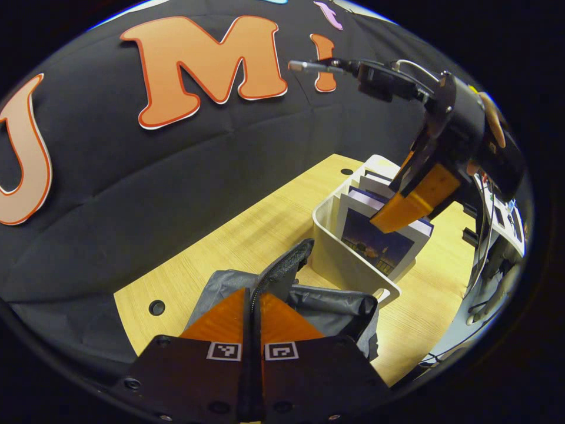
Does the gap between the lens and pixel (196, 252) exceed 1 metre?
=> No
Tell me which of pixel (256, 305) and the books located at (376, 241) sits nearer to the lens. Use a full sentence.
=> From the camera's viewpoint, the closer of pixel (256, 305) and the books located at (376, 241) is pixel (256, 305).
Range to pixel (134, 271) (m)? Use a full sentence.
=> The distance from the camera to pixel (134, 271) is 0.392 metres.
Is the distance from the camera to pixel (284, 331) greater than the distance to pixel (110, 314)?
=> No
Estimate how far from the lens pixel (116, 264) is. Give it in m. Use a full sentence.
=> Pixel (116, 264) has a depth from the camera of 0.330 metres.
